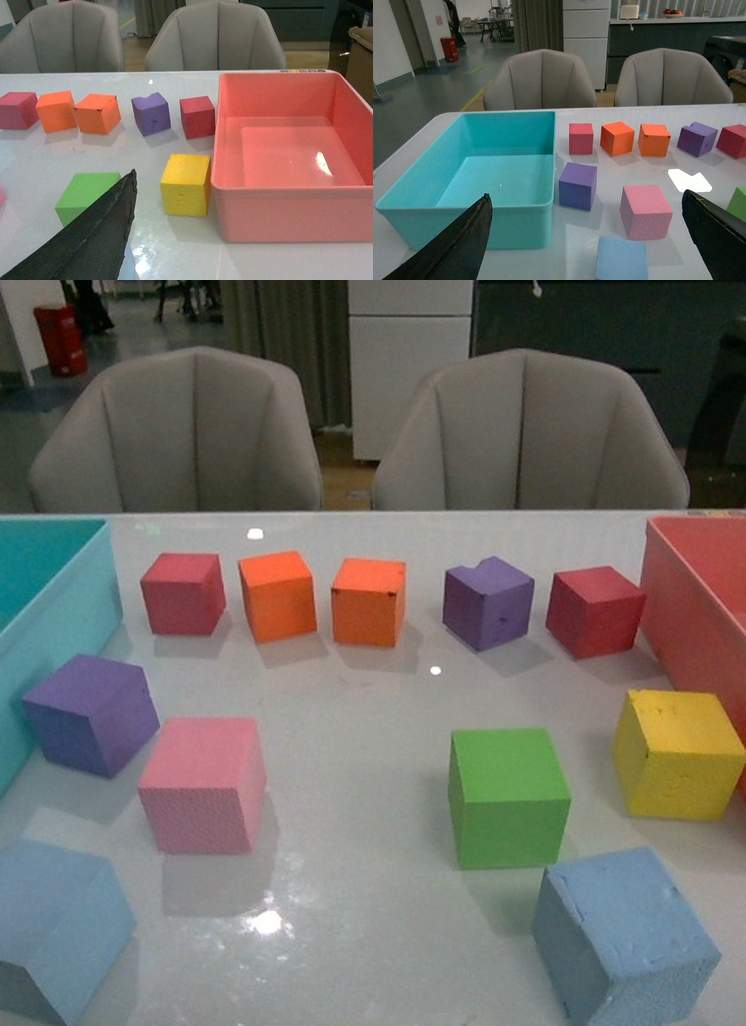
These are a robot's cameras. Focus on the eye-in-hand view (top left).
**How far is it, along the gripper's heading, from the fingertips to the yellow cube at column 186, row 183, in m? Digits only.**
0.203

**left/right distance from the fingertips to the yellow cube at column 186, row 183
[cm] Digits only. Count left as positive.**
5.4

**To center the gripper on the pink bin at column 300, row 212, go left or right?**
right

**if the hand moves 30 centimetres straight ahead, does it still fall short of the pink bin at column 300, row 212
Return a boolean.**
false

